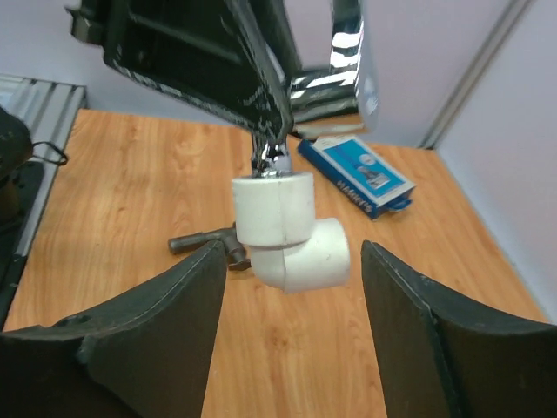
Query: Looking at this photo, what's the depth of the spot at (x=338, y=305)? No need to be exact.
Result: 479 millimetres
Query: Report the depth value at the spot at (x=241, y=155). No need to be exact.
Result: 641 millimetres
Query: The spot at (x=430, y=109) is how far from the camera? No need to be exact.
Result: 800 millimetres
Query: Measure how much further back the spot at (x=553, y=98) is relative to the spot at (x=202, y=388). No need to be exact.
Result: 469 millimetres
Query: Need depth of the spot at (x=71, y=78) from the camera. No need to be exact.
Result: 647 millimetres
Query: please estimate depth for the spot at (x=144, y=202)
No need to be exact.
Result: 520 millimetres
